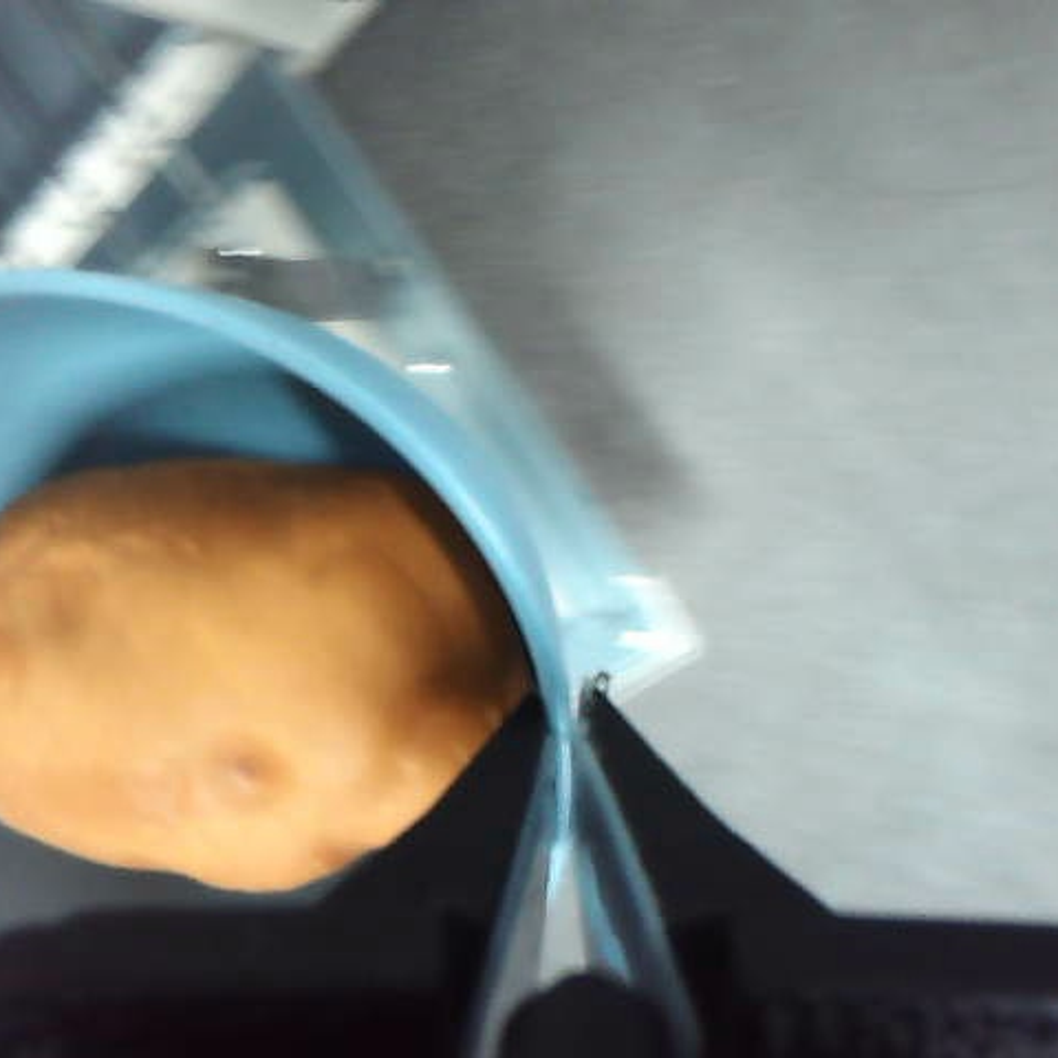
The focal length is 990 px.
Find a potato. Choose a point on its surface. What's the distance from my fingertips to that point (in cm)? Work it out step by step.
Where the fingertips would meet: at (572, 717), depth ≈ 13.4 cm
Potato: at (214, 664), depth ≈ 12.3 cm
Ahead = object depth - fingertip depth = 12.3 - 13.4 = -1.1 cm
Right of the fingertips ≈ -4.4 cm
Down from the fingertips ≈ -0.9 cm
Distance = sqrt(ahead^2 + right^2 + down^2) = sqrt((-1.1)^2 + (-4.4)^2 + (-0.9)^2) = 4.6 cm
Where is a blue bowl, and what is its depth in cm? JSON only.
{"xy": [184, 355], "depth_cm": 13.9}
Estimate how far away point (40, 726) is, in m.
0.124
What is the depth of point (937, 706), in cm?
25.0
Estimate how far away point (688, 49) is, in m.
0.235
